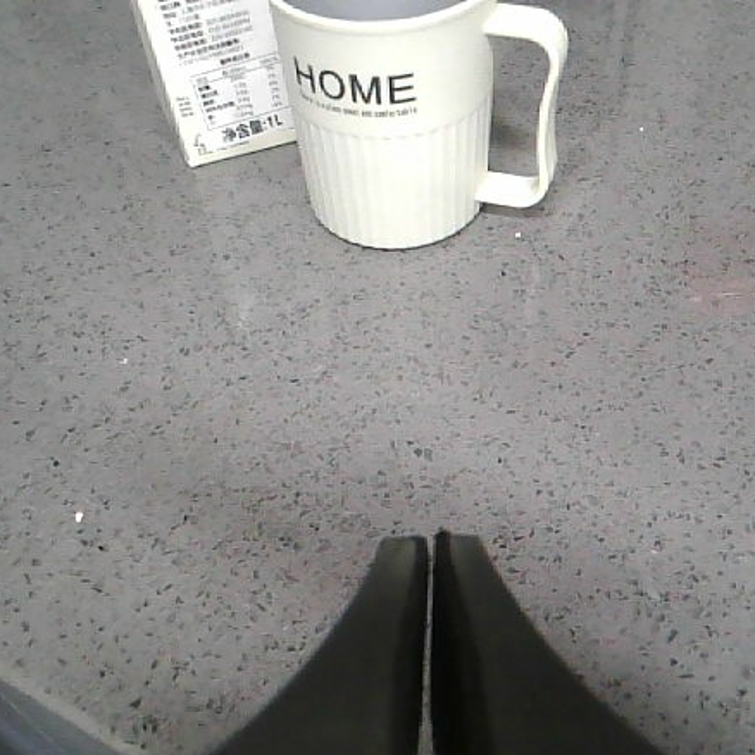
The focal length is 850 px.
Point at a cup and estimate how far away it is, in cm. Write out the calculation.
Position in the image: (392, 90)
Opposite edges: (295, 124), (554, 124)
Size in the image = 554 - 295 = 259 px
Actual size ~ 9.6 cm
Depth = focal length * actual size / size in the image = 850 * 9.6 / 259 = 31.5 cm
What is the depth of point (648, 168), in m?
0.378
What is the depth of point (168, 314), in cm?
32.4
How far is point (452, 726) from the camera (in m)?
0.087
